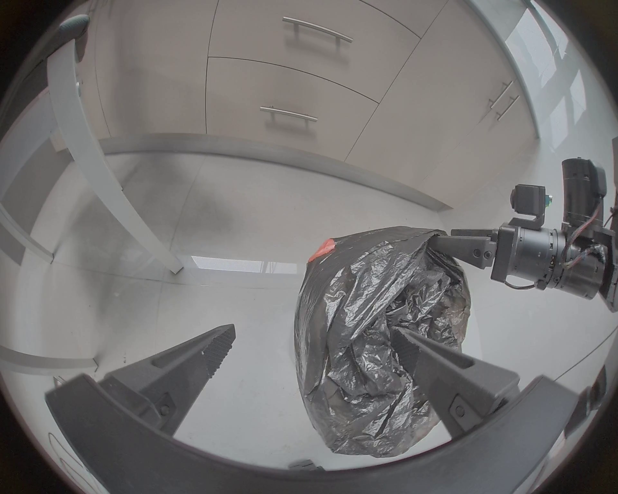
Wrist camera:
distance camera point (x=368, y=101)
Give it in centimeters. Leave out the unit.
35
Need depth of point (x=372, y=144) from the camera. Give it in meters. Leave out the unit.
0.48
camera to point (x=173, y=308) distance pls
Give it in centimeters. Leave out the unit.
28
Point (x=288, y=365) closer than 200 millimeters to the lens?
Nope.
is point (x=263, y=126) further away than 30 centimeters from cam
Yep.
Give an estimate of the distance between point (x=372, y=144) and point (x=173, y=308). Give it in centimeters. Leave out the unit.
72
